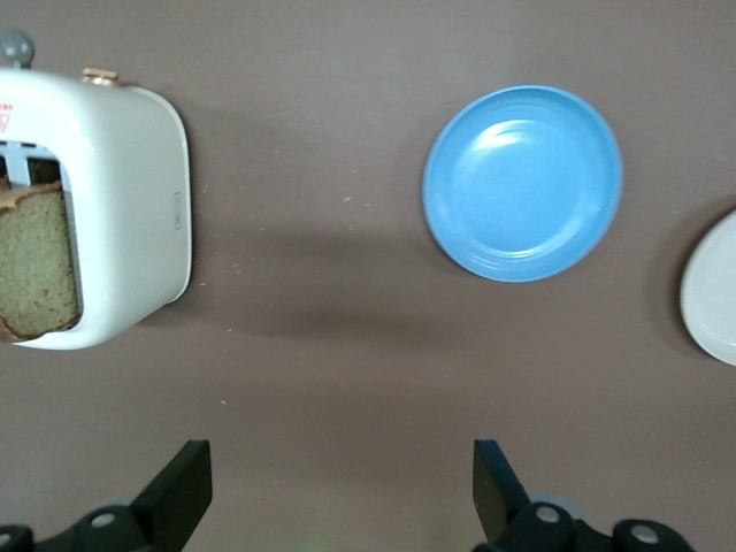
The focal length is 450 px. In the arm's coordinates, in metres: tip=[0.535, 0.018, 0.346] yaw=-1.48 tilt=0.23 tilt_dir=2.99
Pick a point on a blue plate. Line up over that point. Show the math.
Blue plate: pixel (524, 182)
Going straight down, the gripper lands at: (379, 240)
Offset right in the picture ≈ 0.154 m
Offset up in the picture ≈ 0.061 m
Picture right, in the arm's axes = (cos(yaw), sin(yaw)) = (cos(-1.48), sin(-1.48)) = (0.091, -0.996)
Picture up, in the arm's axes = (-sin(yaw), cos(yaw)) = (0.996, 0.091)
Move = offset right × picture right + offset up × picture up = 0.154 × (0.091, -0.996) + 0.061 × (0.996, 0.091) = (0.075, -0.148) m
New position = tip + move = (0.535, 0.018) + (0.075, -0.148) = (0.610, -0.130) m
Length of the move = √(0.075² + (-0.148)²) = 0.166 m
Lined up before the move (within 0.02 m)? 0.166 ≥ 0.02, so no
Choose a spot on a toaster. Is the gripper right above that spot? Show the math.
Toaster: pixel (127, 220)
Going straight down, the gripper lands at: (379, 240)
Offset right in the picture ≈ -0.204 m
Offset up in the picture ≈ 0.049 m
Picture right, in the arm's axes = (cos(yaw), sin(yaw)) = (cos(-1.48), sin(-1.48)) = (0.091, -0.996)
Picture up, in the arm's axes = (-sin(yaw), cos(yaw)) = (0.996, 0.091)
Move = offset right × picture right + offset up × picture up = -0.204 × (0.091, -0.996) + 0.049 × (0.996, 0.091) = (0.030, 0.208) m
New position = tip + move = (0.535, 0.018) + (0.030, 0.208) = (0.565, 0.226) m
Length of the move = √(0.030² + 0.208²) = 0.210 m
Lined up (within 0.02 m)? 0.210 ≥ 0.02, so no
